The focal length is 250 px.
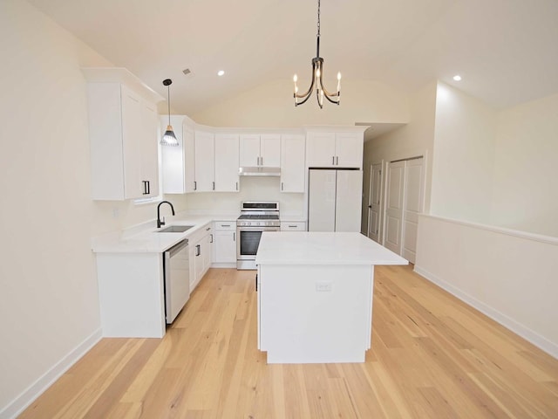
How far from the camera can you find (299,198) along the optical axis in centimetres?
498

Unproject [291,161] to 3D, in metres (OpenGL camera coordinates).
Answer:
(0.23, 0.86, -4.57)

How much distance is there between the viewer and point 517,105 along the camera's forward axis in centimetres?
384

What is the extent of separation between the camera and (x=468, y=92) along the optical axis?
3.96 meters

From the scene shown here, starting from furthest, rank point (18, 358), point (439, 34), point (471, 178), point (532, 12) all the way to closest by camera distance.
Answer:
point (471, 178) → point (439, 34) → point (532, 12) → point (18, 358)

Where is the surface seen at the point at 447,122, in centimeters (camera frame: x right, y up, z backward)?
(271, 140, -405)

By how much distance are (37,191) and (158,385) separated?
165cm

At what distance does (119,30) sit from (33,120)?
1.06 meters

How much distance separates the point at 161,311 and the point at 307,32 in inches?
149

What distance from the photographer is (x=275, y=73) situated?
14.9ft

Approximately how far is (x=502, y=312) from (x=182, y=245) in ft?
11.8

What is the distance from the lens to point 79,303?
2168 millimetres

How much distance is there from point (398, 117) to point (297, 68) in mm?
2136

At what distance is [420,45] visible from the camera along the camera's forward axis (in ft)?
11.8

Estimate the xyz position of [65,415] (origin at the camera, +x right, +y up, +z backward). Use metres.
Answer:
(-1.36, -1.31, -1.61)

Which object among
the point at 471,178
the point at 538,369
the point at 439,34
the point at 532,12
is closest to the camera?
the point at 538,369

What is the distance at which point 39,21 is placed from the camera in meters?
1.78

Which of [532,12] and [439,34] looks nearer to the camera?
[532,12]

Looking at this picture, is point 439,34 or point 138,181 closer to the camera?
point 138,181

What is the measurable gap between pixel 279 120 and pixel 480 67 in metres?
3.08

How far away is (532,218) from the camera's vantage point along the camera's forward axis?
3.75 meters

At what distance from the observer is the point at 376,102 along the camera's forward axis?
486cm
